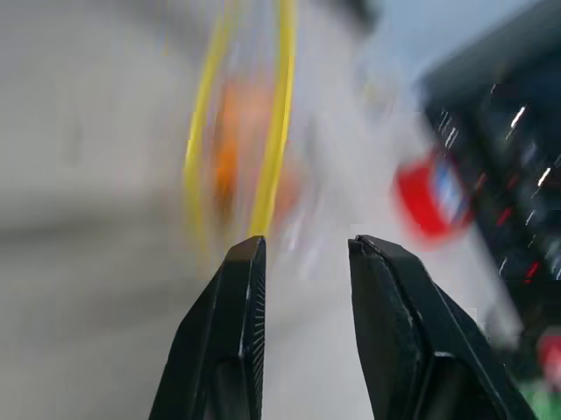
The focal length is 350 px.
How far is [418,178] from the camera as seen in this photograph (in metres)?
0.403

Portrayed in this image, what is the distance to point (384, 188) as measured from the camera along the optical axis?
384 mm

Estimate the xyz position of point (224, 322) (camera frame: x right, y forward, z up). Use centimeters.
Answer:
(-0.9, 6.4, -2.0)

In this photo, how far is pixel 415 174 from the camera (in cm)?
41.1

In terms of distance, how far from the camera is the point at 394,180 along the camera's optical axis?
0.408 m

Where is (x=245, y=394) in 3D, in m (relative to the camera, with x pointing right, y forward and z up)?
(-0.005, 0.062, -0.033)

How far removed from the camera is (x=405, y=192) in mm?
407

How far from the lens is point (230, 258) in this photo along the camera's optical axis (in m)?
0.079

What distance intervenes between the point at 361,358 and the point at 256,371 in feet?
0.106

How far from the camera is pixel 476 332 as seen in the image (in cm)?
6.0

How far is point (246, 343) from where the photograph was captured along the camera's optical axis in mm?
61

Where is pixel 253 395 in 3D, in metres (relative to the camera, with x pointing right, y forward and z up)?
(-0.004, 0.064, -0.034)

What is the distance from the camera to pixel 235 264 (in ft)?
0.250

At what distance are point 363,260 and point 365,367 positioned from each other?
2.5 cm

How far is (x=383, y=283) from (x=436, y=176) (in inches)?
14.61

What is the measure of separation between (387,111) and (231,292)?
453 millimetres
